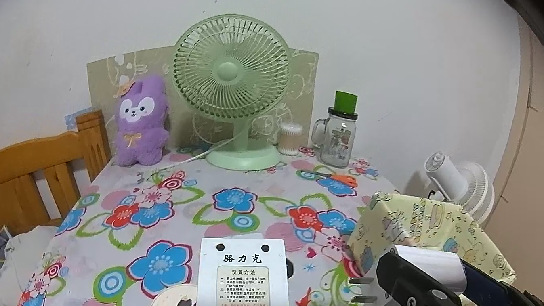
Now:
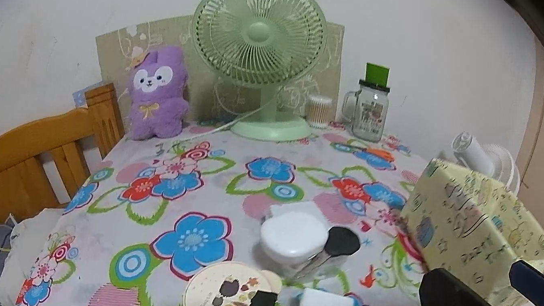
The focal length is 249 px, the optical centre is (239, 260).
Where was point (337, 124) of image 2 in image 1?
[308, 150]
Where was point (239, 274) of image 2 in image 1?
[193, 294]
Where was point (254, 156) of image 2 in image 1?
[221, 187]
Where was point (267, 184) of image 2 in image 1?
[229, 214]
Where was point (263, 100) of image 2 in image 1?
[235, 131]
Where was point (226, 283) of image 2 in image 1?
[182, 301]
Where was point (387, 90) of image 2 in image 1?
[354, 117]
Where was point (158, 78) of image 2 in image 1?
[141, 108]
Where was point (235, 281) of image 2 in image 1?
[189, 300]
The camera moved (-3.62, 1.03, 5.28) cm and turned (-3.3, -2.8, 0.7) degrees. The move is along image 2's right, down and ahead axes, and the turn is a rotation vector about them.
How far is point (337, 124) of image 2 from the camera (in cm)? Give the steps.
In image 1: (308, 150)
Lens distortion: too large to triangulate
Depth ≈ 53.3 cm
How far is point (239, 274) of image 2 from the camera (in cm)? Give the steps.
In image 1: (193, 294)
Lens distortion: small
With the camera's turn undone = (193, 294) rotated by (3.3, 2.8, -0.7) degrees = (206, 280)
Shift in x = 206 − 239 = -33 px
Pixels from centre = 206 − 239 = -33 px
Depth = (focal length × move right − pixels from centre × move ahead) ÷ shift = (249 × (-3.62) − (-33) × 5.28) ÷ (-33) = (-901.38 − (-174.24)) ÷ (-33) = -727.14 ÷ (-33) = 22.0 cm
